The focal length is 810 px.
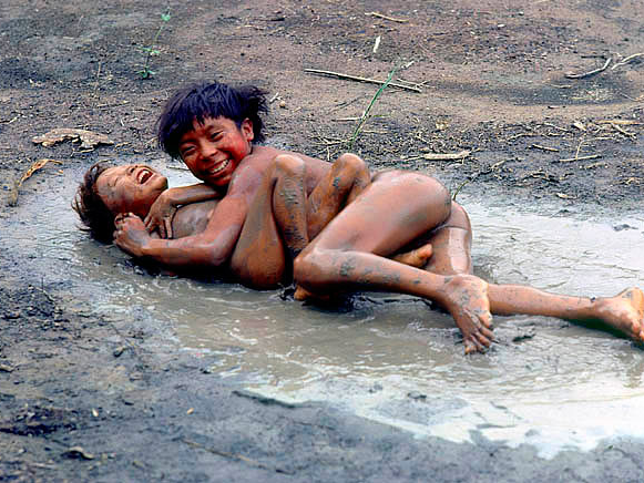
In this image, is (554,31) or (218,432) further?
(554,31)

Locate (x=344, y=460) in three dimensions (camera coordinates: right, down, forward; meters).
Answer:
(0.07, 0.68, 2.50)

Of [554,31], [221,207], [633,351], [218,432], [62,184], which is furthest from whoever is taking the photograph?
[554,31]

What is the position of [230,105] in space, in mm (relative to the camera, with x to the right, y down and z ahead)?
(-458, -675, 4021)

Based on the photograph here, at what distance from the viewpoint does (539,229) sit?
4.53 metres

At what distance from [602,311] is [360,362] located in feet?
3.25

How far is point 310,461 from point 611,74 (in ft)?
19.3

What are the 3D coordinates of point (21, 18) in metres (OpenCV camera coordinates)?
(-3.25, -2.42, 8.73)

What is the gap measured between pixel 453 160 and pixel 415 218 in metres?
2.05

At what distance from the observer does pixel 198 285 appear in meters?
3.95

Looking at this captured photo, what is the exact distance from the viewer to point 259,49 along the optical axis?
7.95m

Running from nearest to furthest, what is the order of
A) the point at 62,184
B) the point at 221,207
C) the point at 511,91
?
the point at 221,207, the point at 62,184, the point at 511,91

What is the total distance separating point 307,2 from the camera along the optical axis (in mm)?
8976

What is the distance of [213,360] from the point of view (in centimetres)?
314

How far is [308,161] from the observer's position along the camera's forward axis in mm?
3908

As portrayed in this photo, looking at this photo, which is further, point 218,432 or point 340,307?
point 340,307

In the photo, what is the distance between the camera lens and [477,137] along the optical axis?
591 cm

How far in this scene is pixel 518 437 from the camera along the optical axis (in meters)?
2.62

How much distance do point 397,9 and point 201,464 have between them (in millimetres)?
7235

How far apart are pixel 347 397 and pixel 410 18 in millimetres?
6507

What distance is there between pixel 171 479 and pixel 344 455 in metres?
0.53

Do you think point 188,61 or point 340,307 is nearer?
point 340,307

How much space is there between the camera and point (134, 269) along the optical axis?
4.17 metres
